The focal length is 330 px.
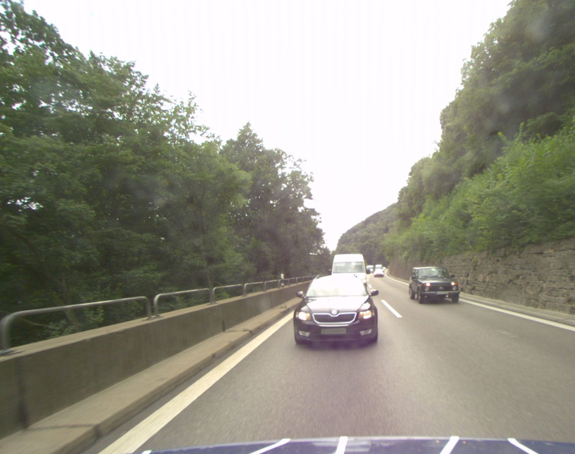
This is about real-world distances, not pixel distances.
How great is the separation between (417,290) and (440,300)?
1.90m

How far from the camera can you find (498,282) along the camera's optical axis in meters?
12.5

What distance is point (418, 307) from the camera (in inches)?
510

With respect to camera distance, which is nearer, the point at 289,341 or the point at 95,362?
the point at 95,362

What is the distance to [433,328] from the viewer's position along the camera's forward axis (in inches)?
323

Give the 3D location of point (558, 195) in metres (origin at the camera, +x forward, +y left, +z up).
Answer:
(9.06, -8.41, 1.03)

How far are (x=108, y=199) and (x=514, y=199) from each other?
678 inches

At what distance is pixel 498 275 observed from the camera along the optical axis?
12.7 m

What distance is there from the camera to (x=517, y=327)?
300 inches

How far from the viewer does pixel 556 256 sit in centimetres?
908

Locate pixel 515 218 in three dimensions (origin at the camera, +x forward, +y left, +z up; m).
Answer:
(11.27, -8.68, 0.37)

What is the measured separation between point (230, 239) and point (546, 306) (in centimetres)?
2174

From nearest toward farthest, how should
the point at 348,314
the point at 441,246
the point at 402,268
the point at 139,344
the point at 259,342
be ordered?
1. the point at 139,344
2. the point at 348,314
3. the point at 259,342
4. the point at 441,246
5. the point at 402,268

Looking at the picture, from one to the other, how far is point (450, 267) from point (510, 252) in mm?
8265

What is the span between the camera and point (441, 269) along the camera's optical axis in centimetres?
2223

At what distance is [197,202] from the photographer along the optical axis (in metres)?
21.4

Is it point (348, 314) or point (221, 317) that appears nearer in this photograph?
point (348, 314)

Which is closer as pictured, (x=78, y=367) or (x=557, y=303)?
(x=78, y=367)

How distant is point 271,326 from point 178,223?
12548 mm

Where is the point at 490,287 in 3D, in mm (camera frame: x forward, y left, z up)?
(13173, -9150, -2630)

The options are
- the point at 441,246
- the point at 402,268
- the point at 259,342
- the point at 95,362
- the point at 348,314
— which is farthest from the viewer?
the point at 402,268

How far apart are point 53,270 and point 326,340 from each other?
9021 millimetres

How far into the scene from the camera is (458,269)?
18.4 metres
